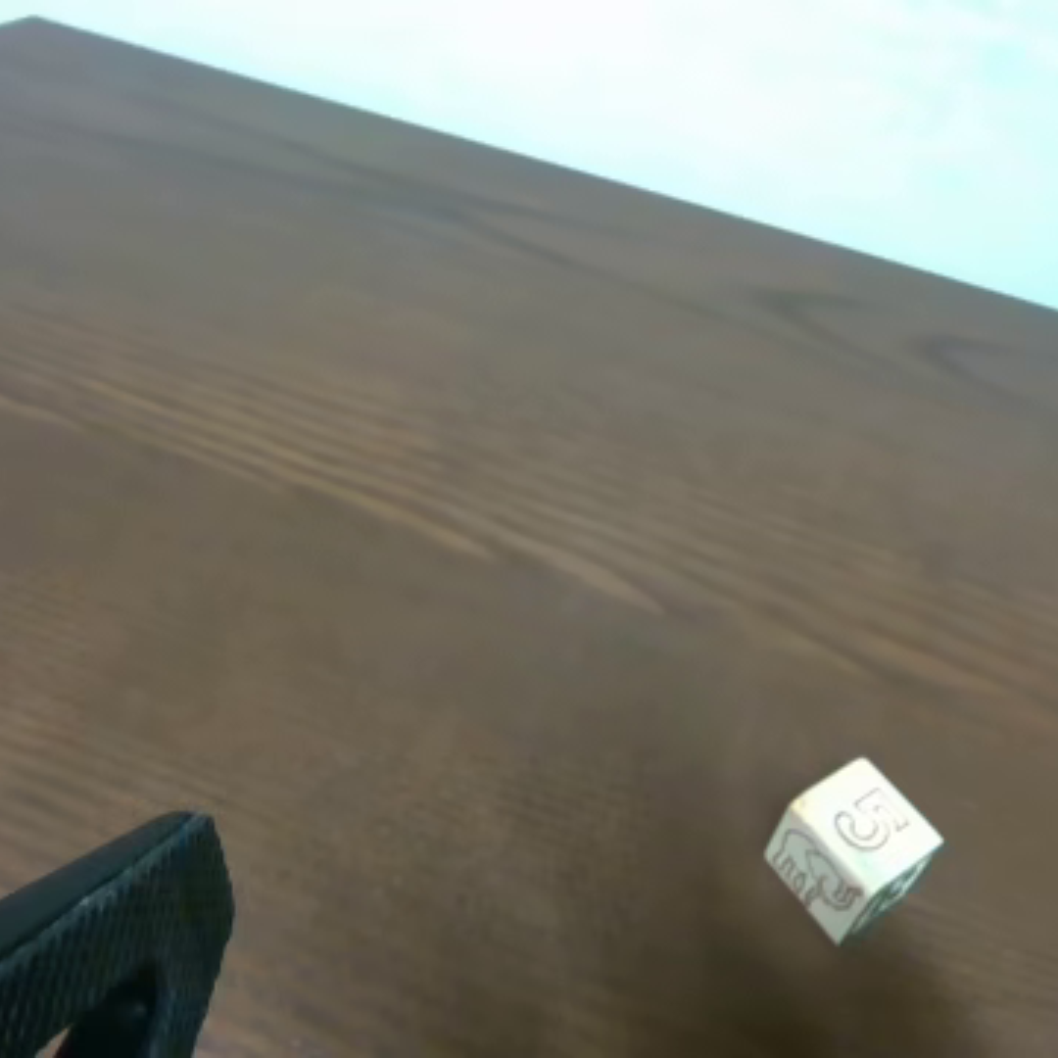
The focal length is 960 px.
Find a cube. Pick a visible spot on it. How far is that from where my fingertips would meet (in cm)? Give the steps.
Where the fingertips would meet: at (647, 868), depth ~ 9.5 cm
Cube: at (856, 841), depth ~ 23.9 cm
Forward = object depth - fingertip depth = 23.9 - 9.5 = 14.4 cm
Right of the fingertips ~ 5.1 cm
Down from the fingertips ~ 4.4 cm
Total distance = sqrt(forward**2 + right**2 + down**2) = sqrt(14.4**2 + 5.1**2 + 4.4**2) = 15.9 cm
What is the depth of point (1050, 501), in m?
0.423
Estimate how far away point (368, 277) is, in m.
0.451
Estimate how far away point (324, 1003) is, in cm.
21.5
